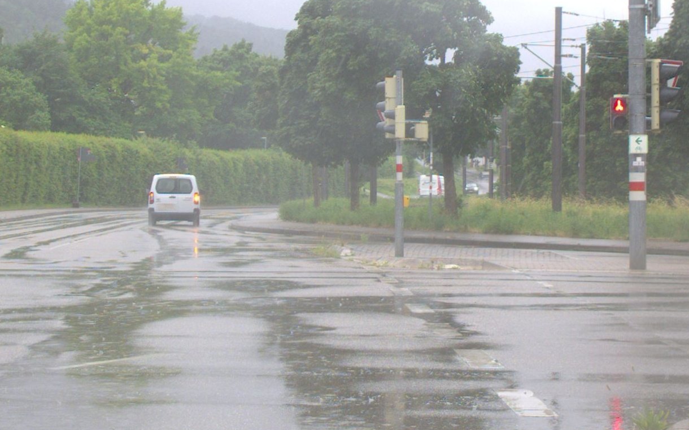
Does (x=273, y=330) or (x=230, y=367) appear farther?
(x=273, y=330)

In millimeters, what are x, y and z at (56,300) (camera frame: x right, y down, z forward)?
(-3285, 972, 22013)

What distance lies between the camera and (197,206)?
6641 cm

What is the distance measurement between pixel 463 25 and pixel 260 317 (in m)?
33.6

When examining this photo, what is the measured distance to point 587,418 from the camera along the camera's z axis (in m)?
12.0

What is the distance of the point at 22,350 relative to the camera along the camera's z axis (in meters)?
16.1

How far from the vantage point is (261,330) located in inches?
728

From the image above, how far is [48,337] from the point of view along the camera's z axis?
17437 millimetres

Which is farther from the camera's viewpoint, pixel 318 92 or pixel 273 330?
pixel 318 92

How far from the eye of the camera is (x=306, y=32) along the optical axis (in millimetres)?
64955

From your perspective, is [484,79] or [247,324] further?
[484,79]

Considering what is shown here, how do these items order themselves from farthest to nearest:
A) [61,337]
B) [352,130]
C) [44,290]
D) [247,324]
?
1. [352,130]
2. [44,290]
3. [247,324]
4. [61,337]

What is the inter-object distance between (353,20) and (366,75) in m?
1.56

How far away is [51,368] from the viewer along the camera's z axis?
1422cm

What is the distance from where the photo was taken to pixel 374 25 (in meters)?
52.9

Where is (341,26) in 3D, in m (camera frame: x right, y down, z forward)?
(-0.07, -5.17, 53.34)

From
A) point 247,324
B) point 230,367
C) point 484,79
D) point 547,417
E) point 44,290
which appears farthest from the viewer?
point 484,79

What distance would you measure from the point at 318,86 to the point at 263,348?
4732 cm

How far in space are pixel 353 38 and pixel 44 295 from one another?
30.6 m

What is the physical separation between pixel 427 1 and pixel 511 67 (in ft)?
10.1

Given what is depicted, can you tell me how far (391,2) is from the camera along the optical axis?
52956 millimetres

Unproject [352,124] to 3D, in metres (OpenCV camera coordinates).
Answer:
(0.28, -2.94, 63.40)

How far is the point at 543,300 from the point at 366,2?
31298mm
